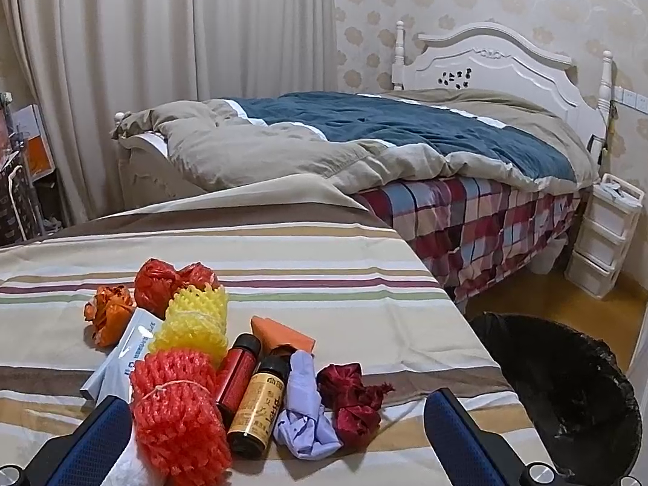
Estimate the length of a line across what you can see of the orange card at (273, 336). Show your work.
True size ≈ 4.8 cm
Edge pixels: (251, 328), (312, 351)
Apparent size = √((312 − 251)² + (351 − 328)²) = 65 px
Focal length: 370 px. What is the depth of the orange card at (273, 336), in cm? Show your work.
Depth = focal length × true size ÷ apparent size = 370 × 4.8 ÷ 65 = 27.3 cm
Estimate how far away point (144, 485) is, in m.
0.16
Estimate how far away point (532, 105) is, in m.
1.41
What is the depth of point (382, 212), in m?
0.63
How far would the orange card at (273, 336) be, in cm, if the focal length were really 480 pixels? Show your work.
Depth = focal length × true size ÷ apparent size = 480 × 4.8 ÷ 65 = 35.4 cm
